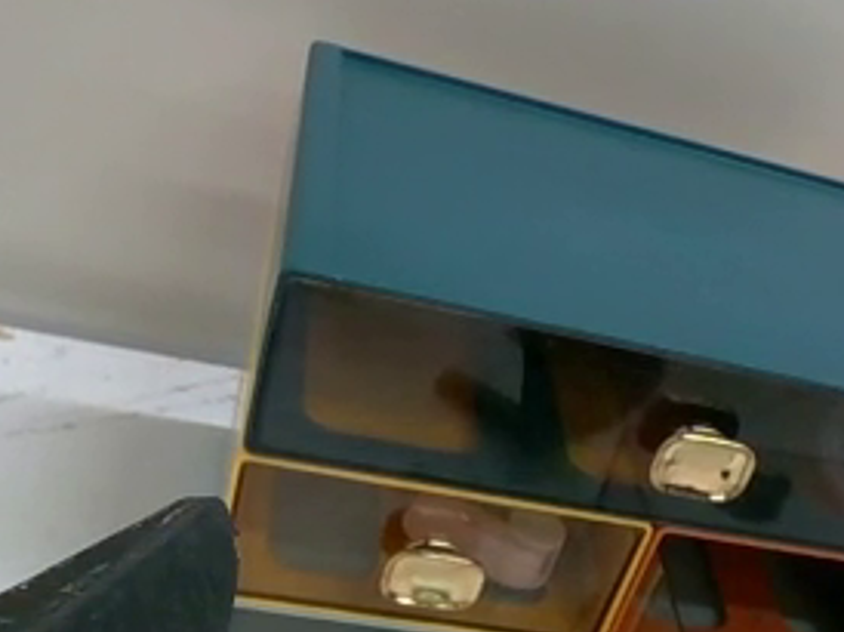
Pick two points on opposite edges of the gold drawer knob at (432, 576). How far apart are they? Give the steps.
True span ≈ 3.9 cm
Endpoints: (380, 576), (482, 576)
Span in pixels = 482 - 380 = 102 px
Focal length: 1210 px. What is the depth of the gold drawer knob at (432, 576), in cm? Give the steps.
Depth = focal length × true span / span in pixels = 1210 × 3.9 / 102 = 46.3 cm
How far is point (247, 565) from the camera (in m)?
0.46
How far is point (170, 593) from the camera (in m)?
0.13
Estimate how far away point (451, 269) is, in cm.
43.4
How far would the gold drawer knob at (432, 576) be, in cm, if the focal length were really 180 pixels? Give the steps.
Depth = focal length × true span / span in pixels = 180 × 3.9 / 102 = 6.9 cm
